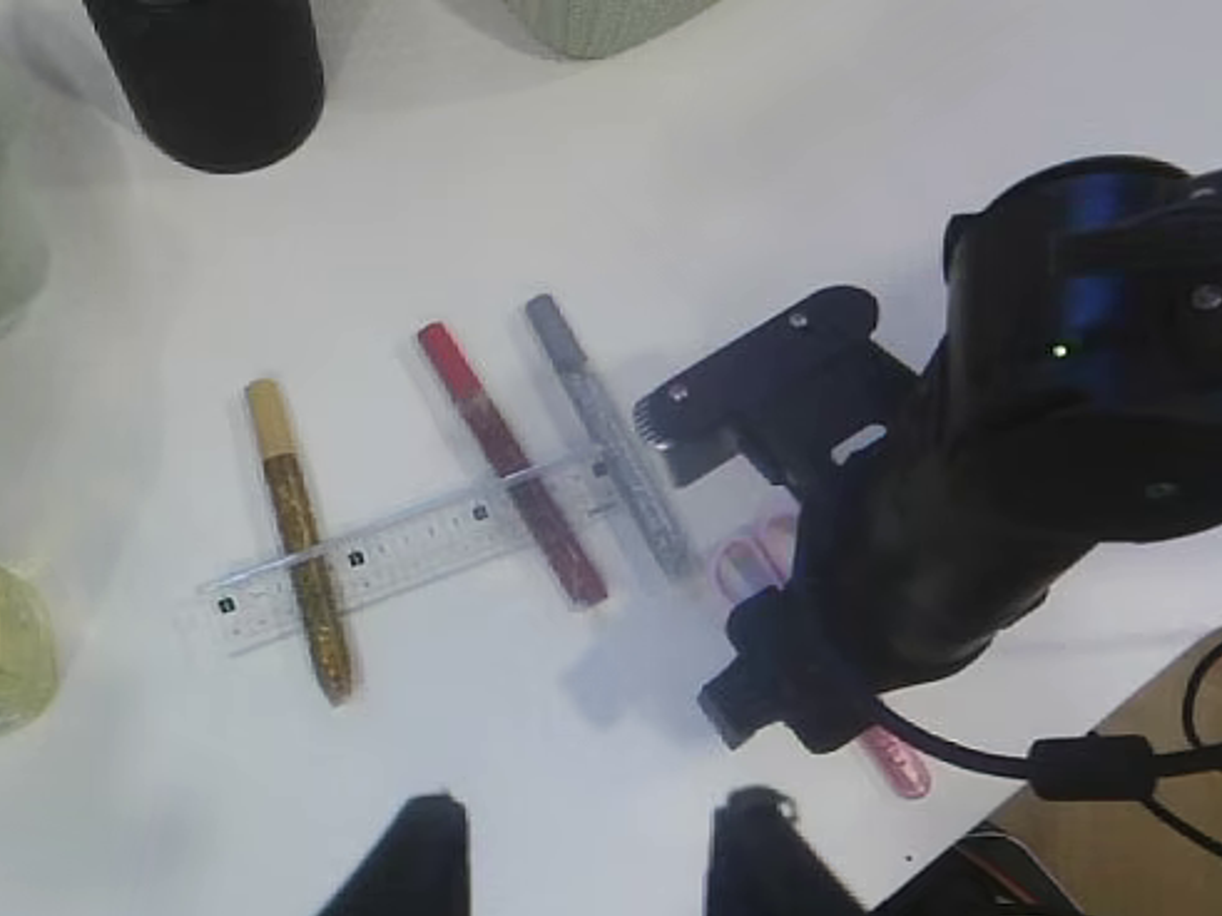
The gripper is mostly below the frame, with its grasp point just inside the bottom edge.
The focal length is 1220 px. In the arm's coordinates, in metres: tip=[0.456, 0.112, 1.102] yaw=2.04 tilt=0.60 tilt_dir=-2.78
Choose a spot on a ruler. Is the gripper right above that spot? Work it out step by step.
Ruler: pixel (464, 528)
Going straight down, the gripper lands at: (513, 846)
Offset right in the image: about -0.021 m
Offset up in the image: about 0.120 m
Image right, in the arm's axes = (cos(yaw), sin(yaw)) = (cos(2.04), sin(2.04)) = (-0.452, 0.892)
Image up, in the arm's axes = (-sin(yaw), cos(yaw)) = (-0.892, -0.452)
Move = offset right * image right + offset up * image up = -0.021 * (-0.452, 0.892) + 0.120 * (-0.892, -0.452) = (-0.098, -0.073) m
Target = tip + move = (0.456, 0.112) + (-0.098, -0.073) = (0.358, 0.039) m
Length of the move = sqrt((-0.098)^2 + (-0.073)^2) = 0.122 m
Lined up (within 0.02 m)? 0.122 >= 0.02, so no
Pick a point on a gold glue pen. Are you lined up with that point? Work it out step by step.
Gold glue pen: pixel (265, 399)
Going straight down, the gripper lands at: (513, 846)
Offset right in the image: about -0.101 m
Offset up in the image: about 0.169 m
Image right, in the arm's axes = (cos(yaw), sin(yaw)) = (cos(2.04), sin(2.04)) = (-0.452, 0.892)
Image up, in the arm's axes = (-sin(yaw), cos(yaw)) = (-0.892, -0.452)
Move = offset right * image right + offset up * image up = -0.101 * (-0.452, 0.892) + 0.169 * (-0.892, -0.452) = (-0.105, -0.166) m
Target = tip + move = (0.456, 0.112) + (-0.105, -0.166) = (0.351, -0.054) m
Length of the move = sqrt((-0.105)^2 + (-0.166)^2) = 0.196 m
Lined up (within 0.02 m)? 0.196 >= 0.02, so no
